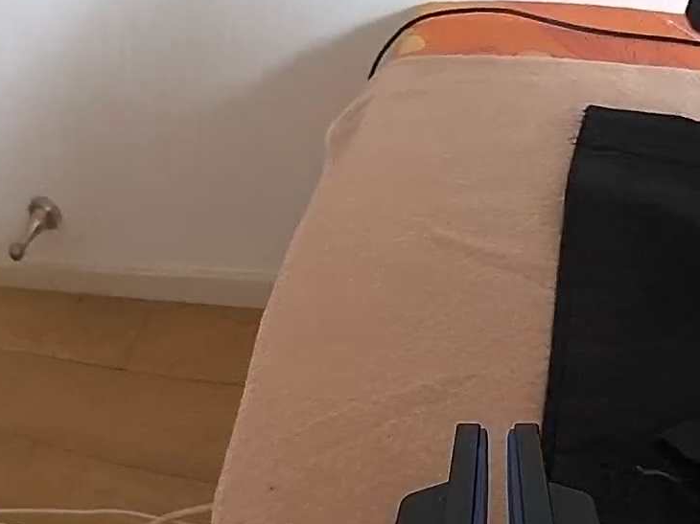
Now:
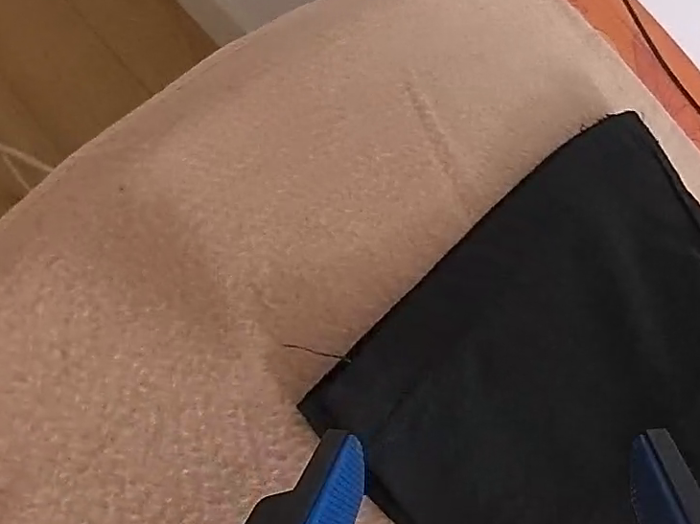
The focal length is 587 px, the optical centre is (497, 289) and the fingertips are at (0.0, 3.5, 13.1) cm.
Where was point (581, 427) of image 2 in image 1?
out of view
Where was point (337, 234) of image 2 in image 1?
[460, 396]
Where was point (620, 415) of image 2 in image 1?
out of view
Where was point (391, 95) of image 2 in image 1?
[417, 251]
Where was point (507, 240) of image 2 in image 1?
[590, 276]
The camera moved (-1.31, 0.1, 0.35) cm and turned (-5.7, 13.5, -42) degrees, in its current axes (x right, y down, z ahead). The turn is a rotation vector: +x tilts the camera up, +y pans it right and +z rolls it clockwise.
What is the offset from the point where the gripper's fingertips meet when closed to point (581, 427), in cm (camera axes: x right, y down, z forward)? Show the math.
Same point in image 1: out of view, so can't triangulate
Estimated depth ~ 18.4 cm
Right of the camera = (x - centre x) * depth / focal length = (581 - 497) * 18.4 / 587 = 2.6 cm
Down from the camera = (y - centre y) * depth / focal length = (427 - 289) * 18.4 / 587 = 4.3 cm
From the fingertips = (right, down, depth) - fingertips = (2.6, 4.3, 18.4) - (0.0, 3.5, 13.1) = (2.6, 0.8, 5.3) cm
Would the fingertips close on that exact spot? no
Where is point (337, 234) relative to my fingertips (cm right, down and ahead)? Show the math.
Same point in image 1: (460, 396)
Lens distortion: too large to triangulate
Estimated depth ~ 16.1 cm
Right of the camera = (x - centre x) * depth / focal length = (337 - 497) * 16.1 / 587 = -4.4 cm
Down from the camera = (y - centre y) * depth / focal length = (234 - 289) * 16.1 / 587 = -1.5 cm
From the fingertips = (right, down, depth) - fingertips = (-4.4, -1.5, 16.1) - (0.0, 3.5, 13.1) = (-4.4, -5.0, 3.0) cm
Would the fingertips close on that exact spot? no
